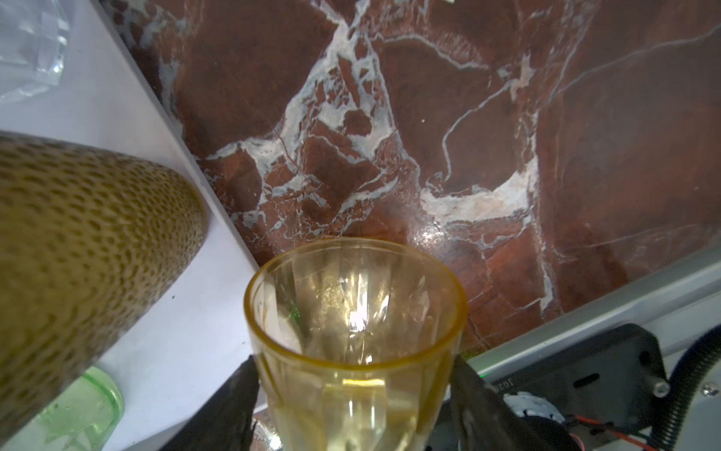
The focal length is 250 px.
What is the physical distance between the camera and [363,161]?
133 mm

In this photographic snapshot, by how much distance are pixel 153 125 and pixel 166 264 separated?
72 millimetres

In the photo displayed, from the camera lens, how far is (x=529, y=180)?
136 millimetres

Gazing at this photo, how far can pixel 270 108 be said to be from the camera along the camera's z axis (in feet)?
0.42

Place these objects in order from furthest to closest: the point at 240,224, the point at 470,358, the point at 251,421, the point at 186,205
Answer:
the point at 470,358 → the point at 240,224 → the point at 186,205 → the point at 251,421

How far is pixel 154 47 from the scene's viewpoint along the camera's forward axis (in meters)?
0.12

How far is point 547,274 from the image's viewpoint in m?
0.15

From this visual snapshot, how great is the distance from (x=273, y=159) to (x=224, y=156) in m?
0.03

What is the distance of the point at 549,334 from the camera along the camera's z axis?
0.519 feet

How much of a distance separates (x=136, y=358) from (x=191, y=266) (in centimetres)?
7.2

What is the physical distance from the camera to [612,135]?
131 millimetres

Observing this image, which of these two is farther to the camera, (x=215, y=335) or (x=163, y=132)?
(x=215, y=335)

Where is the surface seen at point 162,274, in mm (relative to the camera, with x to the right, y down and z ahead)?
(-70, 16, 95)

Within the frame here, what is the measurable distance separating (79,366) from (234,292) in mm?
79

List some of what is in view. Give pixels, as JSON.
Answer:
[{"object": "brown dotted glass", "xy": [78, 242]}]

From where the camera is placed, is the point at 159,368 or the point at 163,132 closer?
the point at 163,132

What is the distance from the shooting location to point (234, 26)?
11.8 cm

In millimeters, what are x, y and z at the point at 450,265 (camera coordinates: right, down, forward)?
(58, 21, 148)
